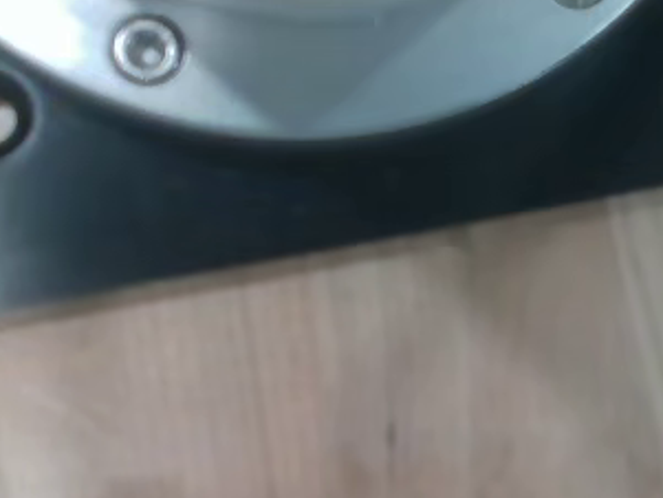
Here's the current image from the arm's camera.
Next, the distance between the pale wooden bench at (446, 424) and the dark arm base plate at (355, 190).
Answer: It comes to 3.7cm.
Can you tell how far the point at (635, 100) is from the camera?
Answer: The point at (635, 100) sits about 16.7cm away.
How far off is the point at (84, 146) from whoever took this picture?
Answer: It's about 16.7cm away.
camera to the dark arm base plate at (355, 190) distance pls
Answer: Close to 16.4cm.
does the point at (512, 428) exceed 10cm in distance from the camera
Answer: yes
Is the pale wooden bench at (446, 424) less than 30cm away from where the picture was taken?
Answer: yes
